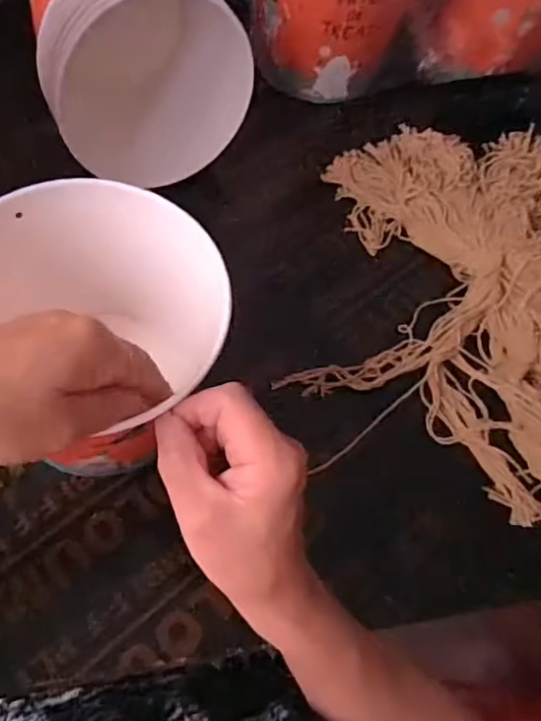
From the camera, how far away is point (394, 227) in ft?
1.82

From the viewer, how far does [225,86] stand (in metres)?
0.50

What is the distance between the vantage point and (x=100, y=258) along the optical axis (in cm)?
36.1

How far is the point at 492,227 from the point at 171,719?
1.503ft

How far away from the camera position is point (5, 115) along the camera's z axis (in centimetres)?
64.7

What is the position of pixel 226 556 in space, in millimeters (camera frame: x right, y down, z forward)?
(-23, 95, 276)

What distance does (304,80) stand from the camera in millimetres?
605

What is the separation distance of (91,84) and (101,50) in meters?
0.03

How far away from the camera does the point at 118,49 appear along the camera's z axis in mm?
489

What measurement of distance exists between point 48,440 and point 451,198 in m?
0.45

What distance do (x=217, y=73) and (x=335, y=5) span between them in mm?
135

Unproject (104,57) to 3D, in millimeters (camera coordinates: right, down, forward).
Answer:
(-146, -259, 492)

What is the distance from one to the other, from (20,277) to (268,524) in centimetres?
22.6

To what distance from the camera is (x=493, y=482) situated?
1.467 feet

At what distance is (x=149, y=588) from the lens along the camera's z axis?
14.52 inches

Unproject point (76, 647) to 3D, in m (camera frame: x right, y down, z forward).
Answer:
(-0.124, 0.181, 0.349)

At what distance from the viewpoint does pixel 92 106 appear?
0.52m
